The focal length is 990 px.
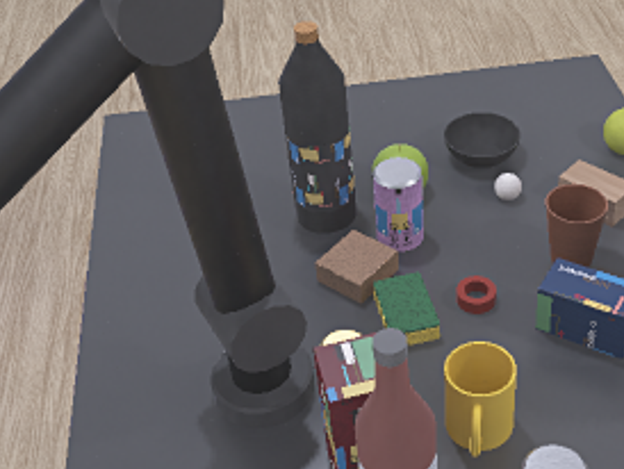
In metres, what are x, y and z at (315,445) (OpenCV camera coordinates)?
(0.005, 0.241, 1.155)

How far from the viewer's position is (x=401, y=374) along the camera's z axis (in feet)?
2.850

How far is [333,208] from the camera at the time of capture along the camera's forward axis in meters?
1.402

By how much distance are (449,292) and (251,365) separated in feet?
1.077

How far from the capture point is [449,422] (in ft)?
3.694

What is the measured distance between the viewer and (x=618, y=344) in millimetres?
1186

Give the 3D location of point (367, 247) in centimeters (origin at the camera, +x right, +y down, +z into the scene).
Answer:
(7.6, 1.7, 134.7)

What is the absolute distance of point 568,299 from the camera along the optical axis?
3.891 ft

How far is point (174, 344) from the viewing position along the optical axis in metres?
1.297

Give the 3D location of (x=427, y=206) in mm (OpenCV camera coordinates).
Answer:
(169, -42, 1454)

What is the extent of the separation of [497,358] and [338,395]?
0.773ft

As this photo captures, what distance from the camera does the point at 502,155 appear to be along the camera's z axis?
146.3cm

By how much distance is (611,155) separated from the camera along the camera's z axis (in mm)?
1501

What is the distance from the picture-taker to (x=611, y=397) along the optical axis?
1157mm

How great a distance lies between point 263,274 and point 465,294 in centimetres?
33.1
